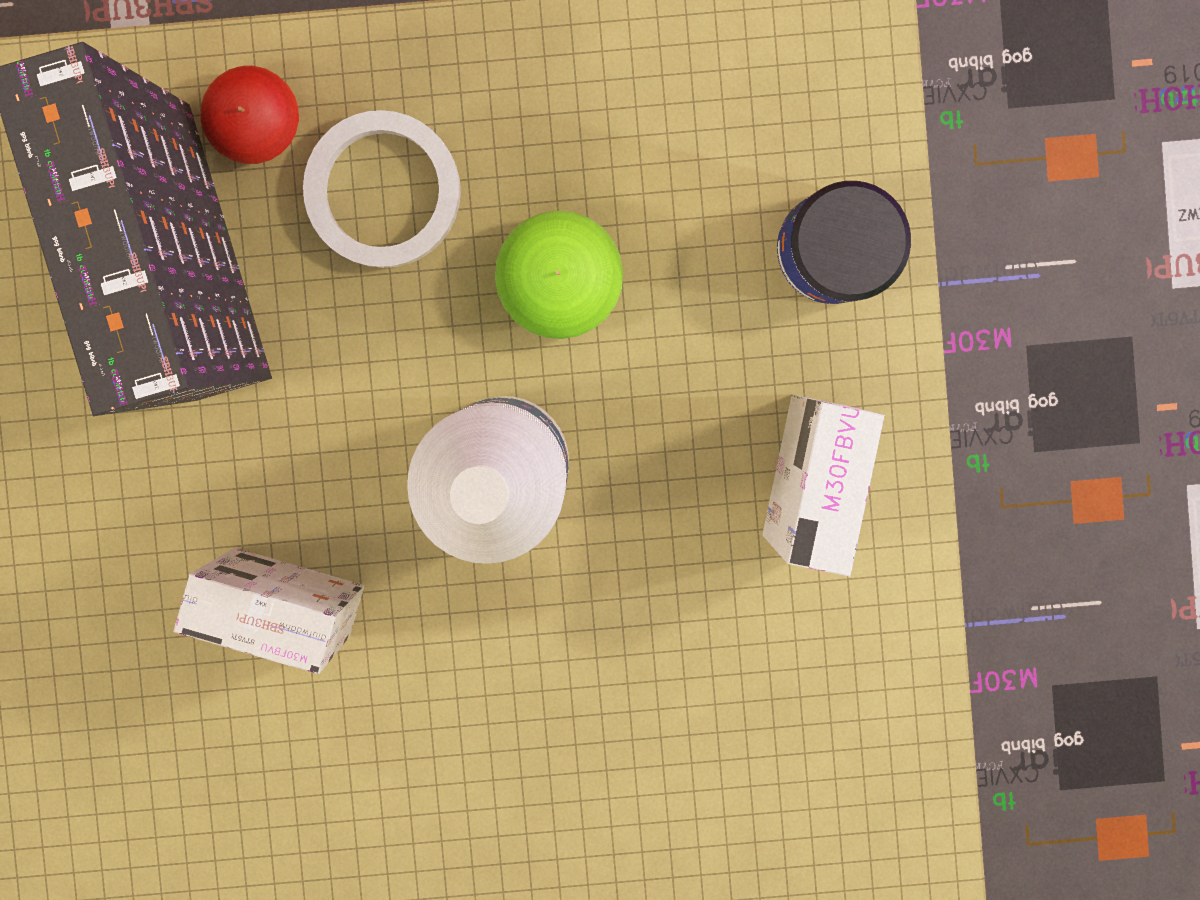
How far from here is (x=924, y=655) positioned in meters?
1.434

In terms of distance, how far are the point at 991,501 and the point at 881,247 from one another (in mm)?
896

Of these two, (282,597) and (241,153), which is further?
(241,153)

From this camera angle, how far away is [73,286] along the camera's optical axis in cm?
112.1

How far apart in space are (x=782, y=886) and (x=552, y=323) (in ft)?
1.357

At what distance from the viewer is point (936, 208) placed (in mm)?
2144

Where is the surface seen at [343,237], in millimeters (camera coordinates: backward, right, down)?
(-1394, -167, -139)

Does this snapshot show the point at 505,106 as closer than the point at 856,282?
No

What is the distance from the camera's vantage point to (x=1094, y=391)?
7.068 ft

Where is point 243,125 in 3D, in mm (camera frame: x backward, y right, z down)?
(-1357, -226, -206)

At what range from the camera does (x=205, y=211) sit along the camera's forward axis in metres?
1.349

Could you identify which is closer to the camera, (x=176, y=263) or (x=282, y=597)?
(x=176, y=263)

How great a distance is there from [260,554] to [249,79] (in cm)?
31.3

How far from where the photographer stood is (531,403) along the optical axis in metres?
1.408

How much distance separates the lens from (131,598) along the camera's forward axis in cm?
143.0

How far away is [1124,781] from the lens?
7.134 ft

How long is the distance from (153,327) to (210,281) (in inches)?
6.79
